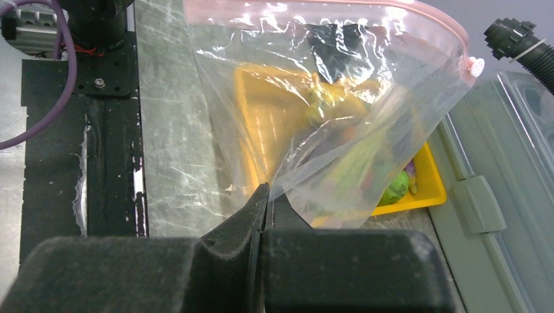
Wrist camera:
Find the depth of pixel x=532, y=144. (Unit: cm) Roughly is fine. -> Approximately 42 cm
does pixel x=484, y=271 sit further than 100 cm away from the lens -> Nope
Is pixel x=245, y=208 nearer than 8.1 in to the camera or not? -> Yep
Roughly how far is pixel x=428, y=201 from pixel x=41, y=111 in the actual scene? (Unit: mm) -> Approximately 579 mm
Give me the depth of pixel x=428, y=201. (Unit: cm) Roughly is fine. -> Approximately 49 cm
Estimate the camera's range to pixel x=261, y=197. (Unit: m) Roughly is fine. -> Approximately 0.12 m
